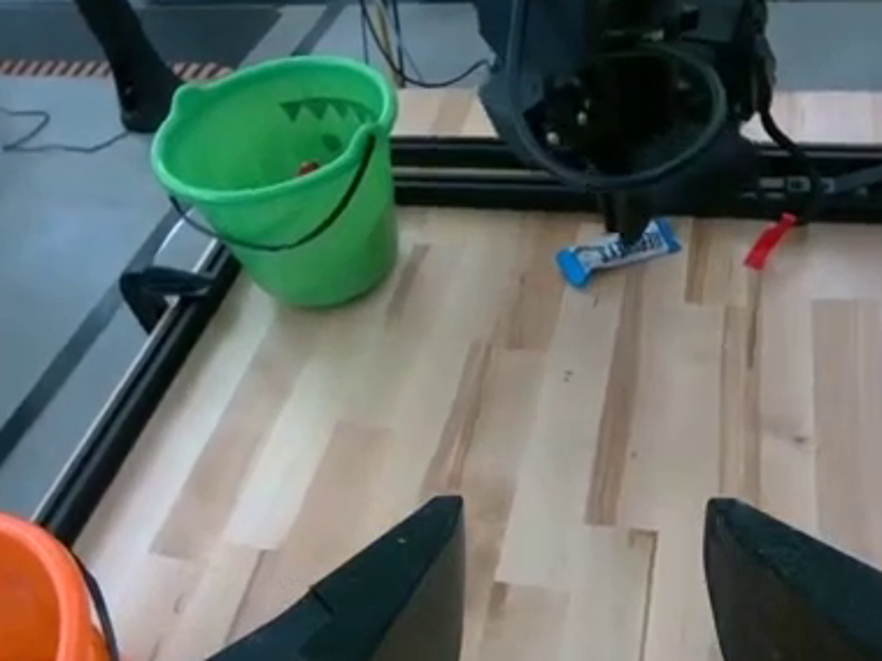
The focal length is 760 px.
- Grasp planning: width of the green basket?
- Measured across, the green basket comes to 146 mm.
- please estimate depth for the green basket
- Looking through the camera, the green basket is about 578 mm away.
